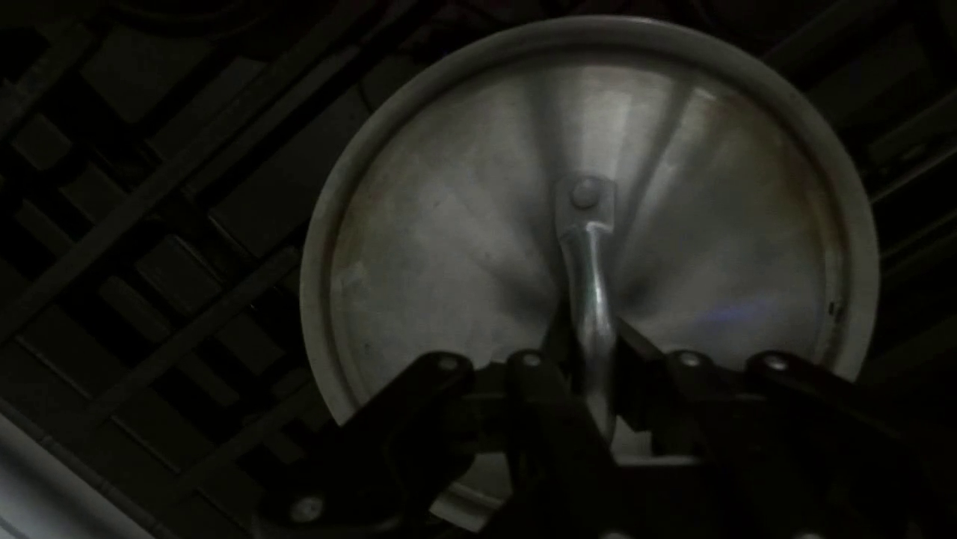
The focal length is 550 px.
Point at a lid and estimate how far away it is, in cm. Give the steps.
Location: (623, 99)
Edge pixels: (308, 233), (860, 184)
Span in the image = √((860 - 308)² + (233 - 184)²) = 554 px
Physical span ≈ 17.5 cm
Distance = focal length · physical span / span in the image = 550 · 17.5 / 554 = 17.4 cm
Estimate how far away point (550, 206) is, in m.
0.176
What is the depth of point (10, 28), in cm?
18.9
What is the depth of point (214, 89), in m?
0.198
